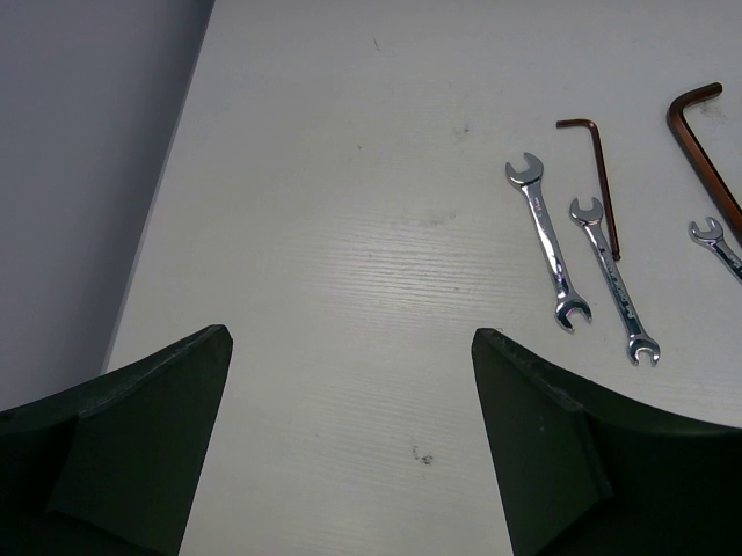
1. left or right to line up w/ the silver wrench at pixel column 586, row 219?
Right
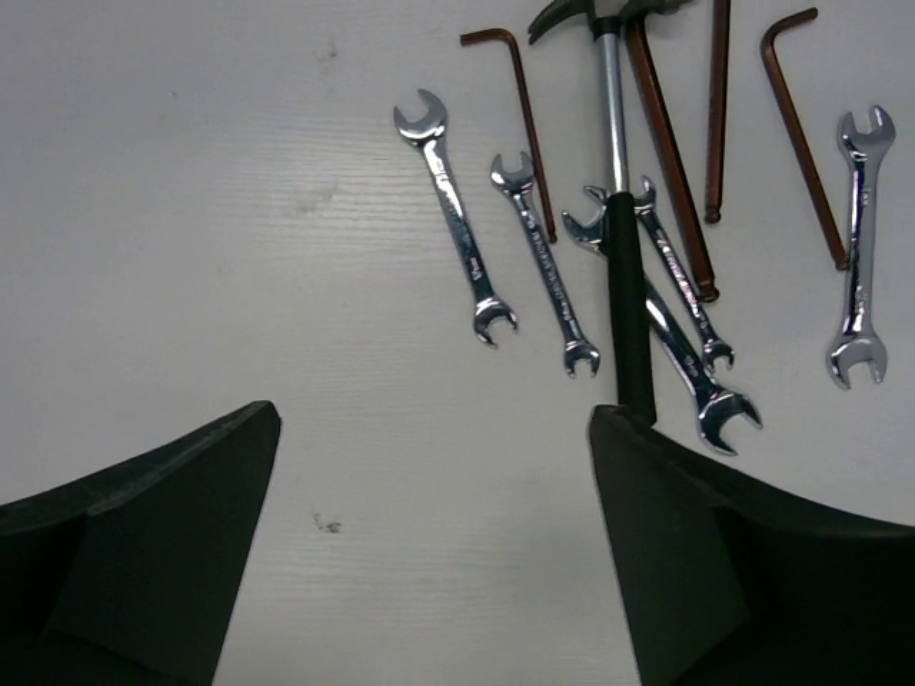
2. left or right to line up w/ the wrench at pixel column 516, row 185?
Right
